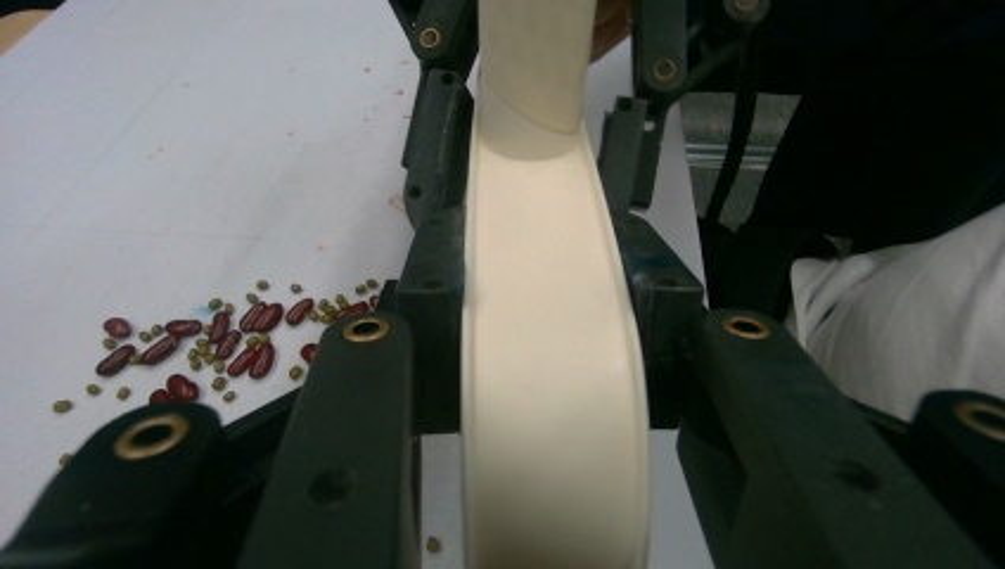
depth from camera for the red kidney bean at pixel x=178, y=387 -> 209mm
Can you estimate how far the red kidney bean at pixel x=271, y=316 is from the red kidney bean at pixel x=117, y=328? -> 71mm
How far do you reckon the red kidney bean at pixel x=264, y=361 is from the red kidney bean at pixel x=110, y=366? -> 68mm
